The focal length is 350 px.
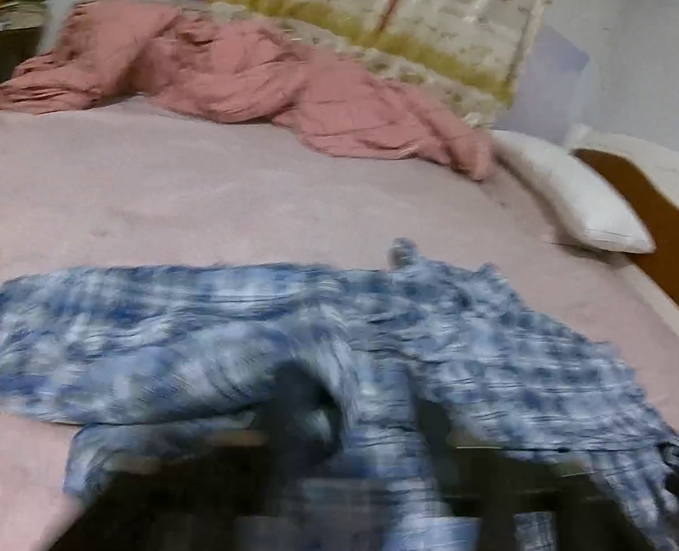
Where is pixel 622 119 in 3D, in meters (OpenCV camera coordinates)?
(1.191, -0.674, 1.018)

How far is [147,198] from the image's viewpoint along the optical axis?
38.8 cm

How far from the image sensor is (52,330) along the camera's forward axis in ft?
0.610

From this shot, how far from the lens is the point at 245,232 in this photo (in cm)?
40.4

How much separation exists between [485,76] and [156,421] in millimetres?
1359

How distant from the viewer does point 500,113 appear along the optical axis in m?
1.155

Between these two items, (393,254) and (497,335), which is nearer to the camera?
(497,335)

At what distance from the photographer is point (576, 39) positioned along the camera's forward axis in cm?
102.6

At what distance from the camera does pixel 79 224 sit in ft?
0.983

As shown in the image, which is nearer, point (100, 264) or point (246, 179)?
point (100, 264)

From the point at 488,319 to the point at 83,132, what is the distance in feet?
2.443

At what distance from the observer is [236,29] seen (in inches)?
29.66

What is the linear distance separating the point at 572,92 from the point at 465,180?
804 millimetres

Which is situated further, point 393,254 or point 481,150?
point 481,150

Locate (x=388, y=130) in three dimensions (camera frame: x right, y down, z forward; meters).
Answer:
(0.140, -0.422, 0.957)

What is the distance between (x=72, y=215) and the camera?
1.002 feet

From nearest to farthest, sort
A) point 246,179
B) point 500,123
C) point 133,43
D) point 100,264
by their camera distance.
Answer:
1. point 100,264
2. point 246,179
3. point 133,43
4. point 500,123

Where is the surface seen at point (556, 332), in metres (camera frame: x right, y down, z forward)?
(0.319, 0.082, 0.441)

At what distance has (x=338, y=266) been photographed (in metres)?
0.409

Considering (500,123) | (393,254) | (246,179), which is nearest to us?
(393,254)

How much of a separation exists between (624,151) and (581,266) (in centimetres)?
68.0

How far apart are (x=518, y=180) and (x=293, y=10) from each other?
953 millimetres

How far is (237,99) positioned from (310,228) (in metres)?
0.515
